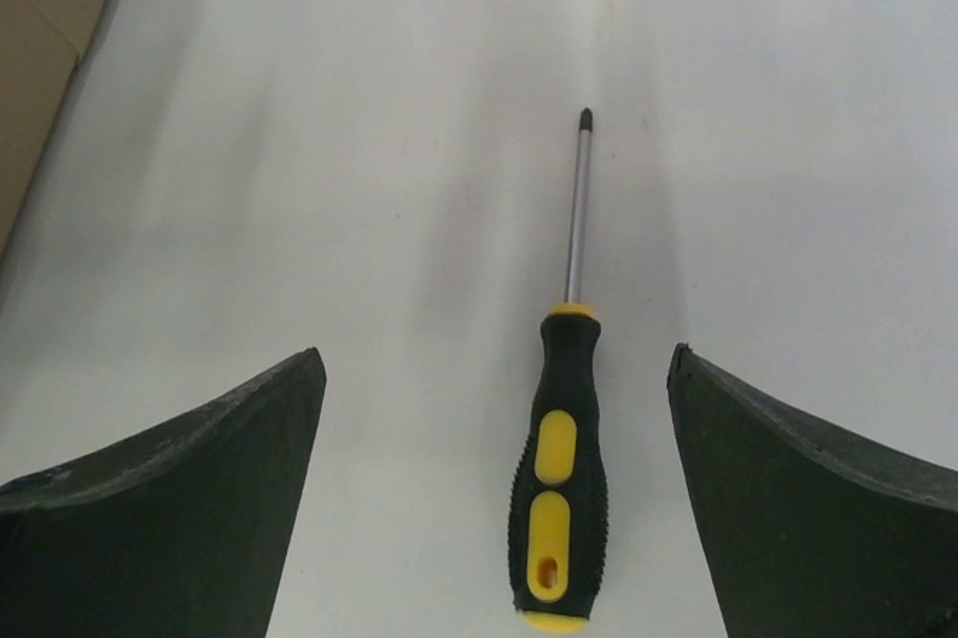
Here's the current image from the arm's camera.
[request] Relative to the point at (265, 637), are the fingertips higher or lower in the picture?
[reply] In the picture, the fingertips appear higher than the point at (265, 637).
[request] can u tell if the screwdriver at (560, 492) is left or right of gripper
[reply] Easy: right.
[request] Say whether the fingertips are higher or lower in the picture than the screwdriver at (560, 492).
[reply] In the picture, the fingertips appear higher than the screwdriver at (560, 492).
